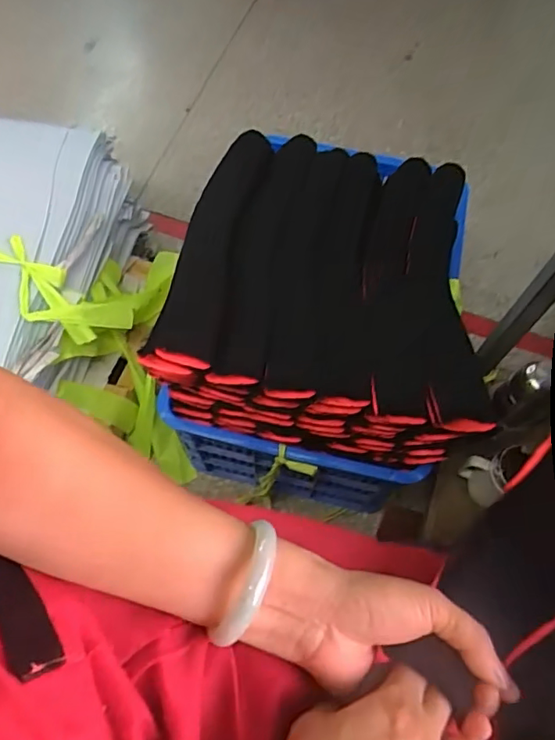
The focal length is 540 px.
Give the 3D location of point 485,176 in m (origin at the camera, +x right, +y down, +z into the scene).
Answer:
(0.617, -0.576, 1.592)

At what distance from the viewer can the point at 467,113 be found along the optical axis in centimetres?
152.3

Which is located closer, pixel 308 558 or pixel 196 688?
pixel 196 688

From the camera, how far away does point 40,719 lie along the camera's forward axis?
0.23 meters

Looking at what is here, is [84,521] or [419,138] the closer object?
[84,521]

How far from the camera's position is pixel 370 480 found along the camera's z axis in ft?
2.83

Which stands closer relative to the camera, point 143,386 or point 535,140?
point 143,386

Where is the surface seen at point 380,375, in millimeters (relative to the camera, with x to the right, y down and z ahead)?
(201, 10, 1046)

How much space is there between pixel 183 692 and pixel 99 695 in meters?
0.04

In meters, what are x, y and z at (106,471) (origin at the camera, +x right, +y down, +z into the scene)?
(-0.089, 0.053, 0.280)

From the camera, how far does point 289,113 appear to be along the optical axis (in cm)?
147.2

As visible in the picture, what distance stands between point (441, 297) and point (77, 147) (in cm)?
75.5

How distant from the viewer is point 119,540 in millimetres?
280

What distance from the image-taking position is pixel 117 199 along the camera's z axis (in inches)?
39.93

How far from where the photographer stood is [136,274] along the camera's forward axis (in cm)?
112.6

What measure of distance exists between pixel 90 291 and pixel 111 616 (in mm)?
791

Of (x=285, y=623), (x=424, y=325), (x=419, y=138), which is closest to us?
(x=285, y=623)

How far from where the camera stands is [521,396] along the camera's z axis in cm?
76.2

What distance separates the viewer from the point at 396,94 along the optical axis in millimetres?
1499

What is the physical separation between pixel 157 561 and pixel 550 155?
1754 millimetres

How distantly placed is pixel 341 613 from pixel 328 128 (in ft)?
4.68

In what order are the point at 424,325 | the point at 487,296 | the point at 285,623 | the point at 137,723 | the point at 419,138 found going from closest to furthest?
1. the point at 137,723
2. the point at 285,623
3. the point at 424,325
4. the point at 487,296
5. the point at 419,138

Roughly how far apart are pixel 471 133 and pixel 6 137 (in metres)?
1.22
